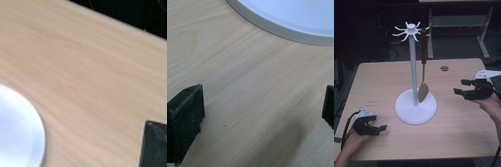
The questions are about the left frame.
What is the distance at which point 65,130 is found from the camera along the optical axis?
13.48 inches

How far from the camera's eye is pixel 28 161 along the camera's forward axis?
0.293 metres

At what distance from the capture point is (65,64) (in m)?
0.436

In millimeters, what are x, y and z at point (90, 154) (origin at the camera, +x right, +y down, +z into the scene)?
(6, 72, 320)

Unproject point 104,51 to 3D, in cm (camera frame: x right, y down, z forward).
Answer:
(2.7, -4.5, 46.4)

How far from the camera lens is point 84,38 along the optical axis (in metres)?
0.489

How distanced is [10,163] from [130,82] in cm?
19.1

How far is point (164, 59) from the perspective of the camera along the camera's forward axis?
17.90 inches

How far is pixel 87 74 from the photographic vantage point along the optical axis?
16.59 inches

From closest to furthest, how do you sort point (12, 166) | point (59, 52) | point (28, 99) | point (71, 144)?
point (12, 166), point (71, 144), point (28, 99), point (59, 52)

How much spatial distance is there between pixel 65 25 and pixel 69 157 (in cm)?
26.4

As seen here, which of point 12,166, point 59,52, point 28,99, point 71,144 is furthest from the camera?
point 59,52

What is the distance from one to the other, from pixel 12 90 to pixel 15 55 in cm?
9.0

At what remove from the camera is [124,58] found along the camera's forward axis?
45.3 centimetres

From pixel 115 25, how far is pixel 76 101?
0.189 meters

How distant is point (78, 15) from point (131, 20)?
3.053 ft

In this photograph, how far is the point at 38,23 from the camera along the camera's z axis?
1.699 feet

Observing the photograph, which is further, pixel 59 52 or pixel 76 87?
pixel 59 52

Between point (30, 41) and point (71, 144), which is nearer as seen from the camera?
point (71, 144)

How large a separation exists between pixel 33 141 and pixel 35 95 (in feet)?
0.272

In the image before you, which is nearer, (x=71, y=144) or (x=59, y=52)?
(x=71, y=144)

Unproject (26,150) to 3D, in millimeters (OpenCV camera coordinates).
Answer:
(-57, 67, 305)

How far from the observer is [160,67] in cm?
44.1
